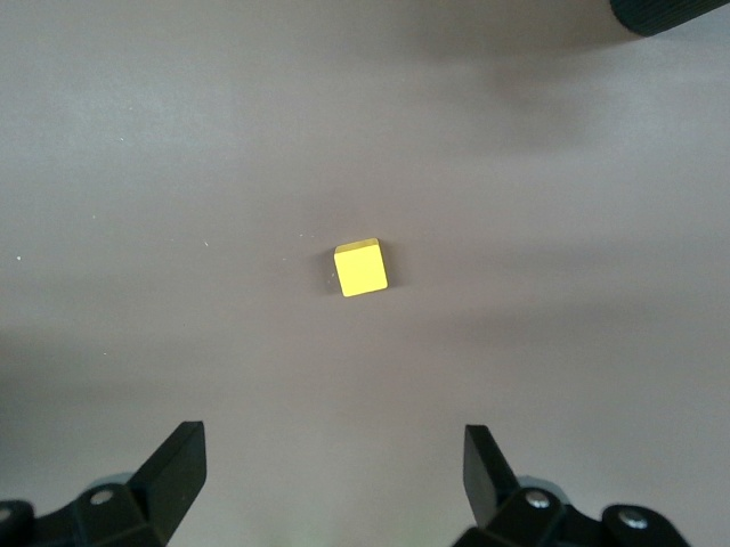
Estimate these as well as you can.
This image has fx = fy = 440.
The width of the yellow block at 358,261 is 5 cm.
